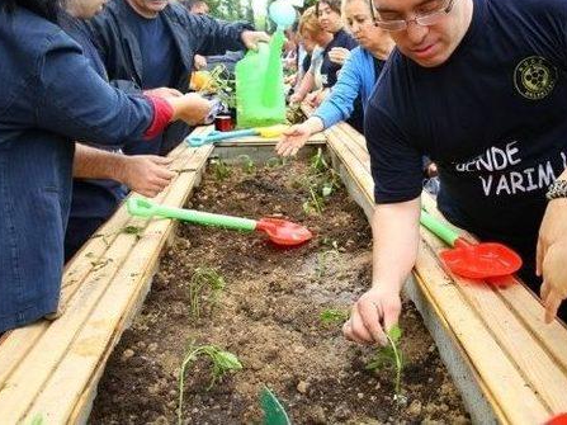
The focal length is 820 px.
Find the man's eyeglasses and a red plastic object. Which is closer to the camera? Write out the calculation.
Man's eyeglasses: pixel (421, 17), depth ≈ 132.3 cm
Red plastic object: pixel (481, 259), depth ≈ 146.4 cm
Compare the depths: 132.3 < 146.4
Closer to the camera: man's eyeglasses
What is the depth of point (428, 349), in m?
1.40
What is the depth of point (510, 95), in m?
1.43
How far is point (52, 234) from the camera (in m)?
1.32
